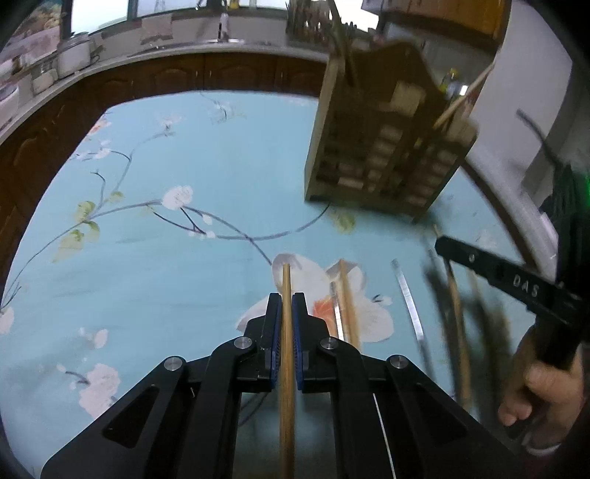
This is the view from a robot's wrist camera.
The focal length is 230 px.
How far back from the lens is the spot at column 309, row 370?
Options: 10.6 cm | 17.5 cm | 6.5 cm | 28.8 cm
6.5 cm
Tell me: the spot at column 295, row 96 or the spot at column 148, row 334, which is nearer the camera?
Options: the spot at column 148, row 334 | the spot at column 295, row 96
the spot at column 148, row 334
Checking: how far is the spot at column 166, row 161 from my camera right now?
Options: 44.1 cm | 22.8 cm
22.8 cm
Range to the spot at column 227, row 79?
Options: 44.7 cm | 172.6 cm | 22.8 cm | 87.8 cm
87.8 cm
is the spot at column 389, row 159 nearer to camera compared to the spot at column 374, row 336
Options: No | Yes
No
